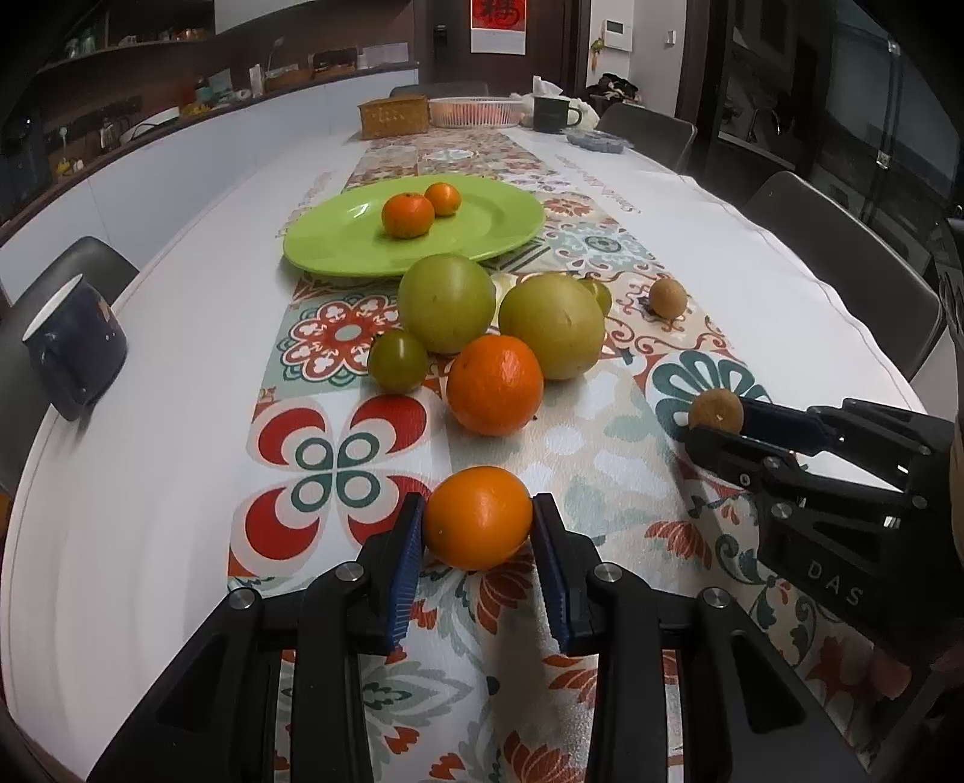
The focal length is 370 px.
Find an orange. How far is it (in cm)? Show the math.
Position in the image: (476, 517)
Edges: (423, 518), (531, 518)
Apparent span = 531 - 423 = 108 px
Actual span ~ 3.2 cm
Distance = focal length * actual span / apparent span = 370 * 3.2 / 108 = 11.0 cm
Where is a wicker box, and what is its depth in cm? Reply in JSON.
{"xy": [403, 115], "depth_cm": 63.7}
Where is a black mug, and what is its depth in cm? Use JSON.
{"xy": [550, 115], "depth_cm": 65.5}
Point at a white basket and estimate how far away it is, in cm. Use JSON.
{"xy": [446, 112], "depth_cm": 69.8}
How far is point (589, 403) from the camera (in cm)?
17.1
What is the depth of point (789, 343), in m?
0.210
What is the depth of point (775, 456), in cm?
10.0
